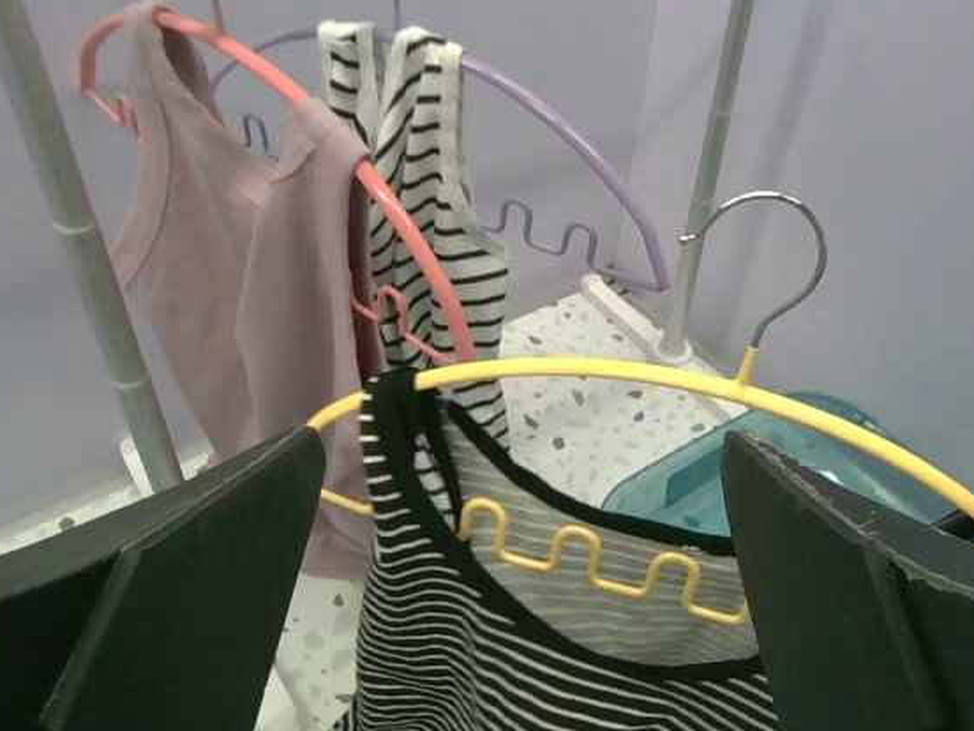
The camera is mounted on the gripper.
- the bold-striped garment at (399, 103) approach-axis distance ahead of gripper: 0.335 meters
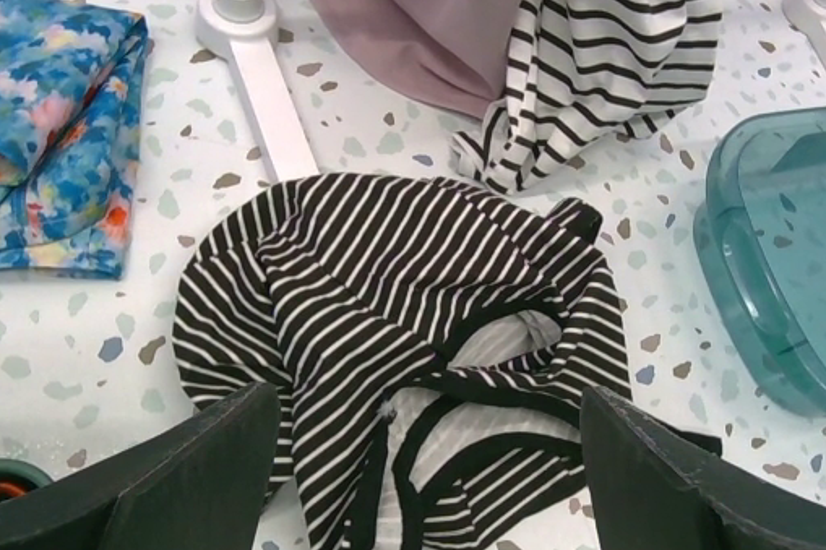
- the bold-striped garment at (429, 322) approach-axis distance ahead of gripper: 0.145 meters
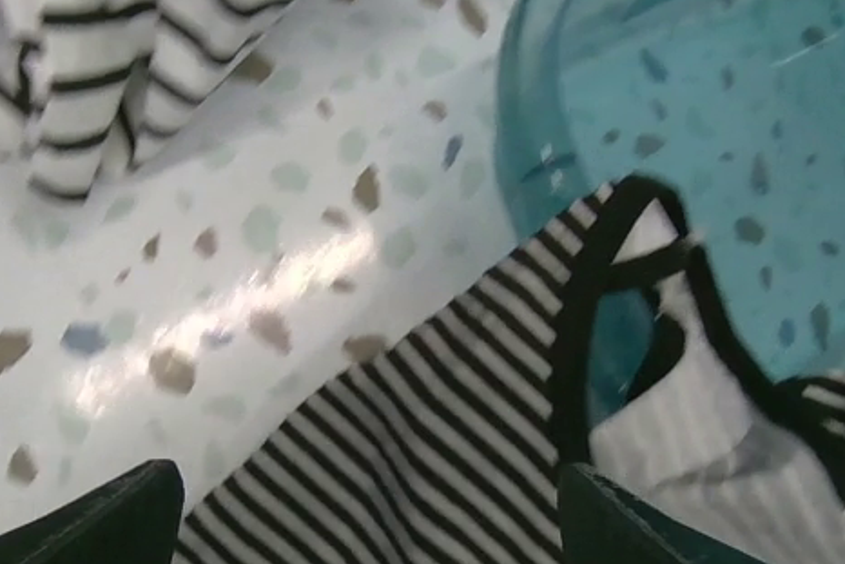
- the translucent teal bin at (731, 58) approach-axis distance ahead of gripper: 0.299 meters
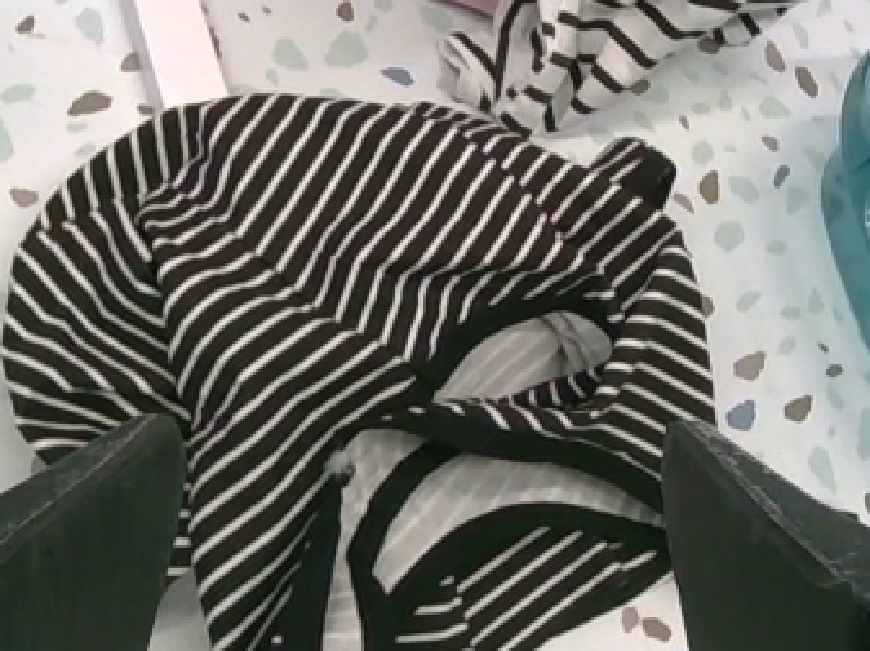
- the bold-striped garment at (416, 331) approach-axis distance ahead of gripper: 0.147 meters
